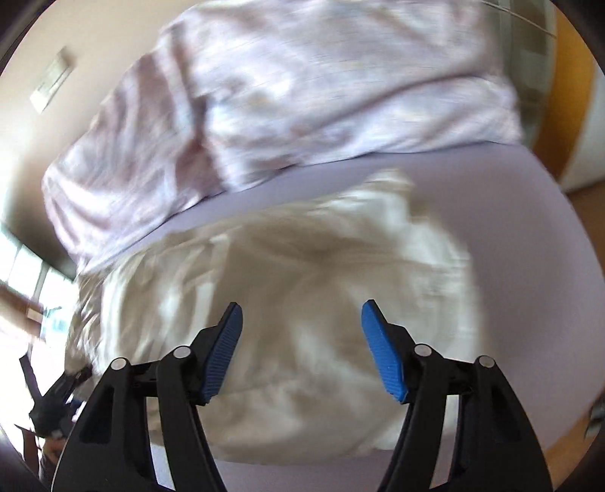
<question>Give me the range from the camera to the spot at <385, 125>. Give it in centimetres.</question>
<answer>30.1 centimetres</answer>
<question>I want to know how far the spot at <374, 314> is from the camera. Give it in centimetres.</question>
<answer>10.1 centimetres</answer>
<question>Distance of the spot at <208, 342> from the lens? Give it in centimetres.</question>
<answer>8.1 centimetres</answer>
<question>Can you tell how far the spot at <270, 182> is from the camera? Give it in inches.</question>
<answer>13.4 inches</answer>
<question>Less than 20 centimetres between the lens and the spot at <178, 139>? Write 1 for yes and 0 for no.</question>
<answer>0</answer>
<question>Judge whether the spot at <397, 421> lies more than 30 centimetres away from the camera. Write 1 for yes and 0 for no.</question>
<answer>0</answer>
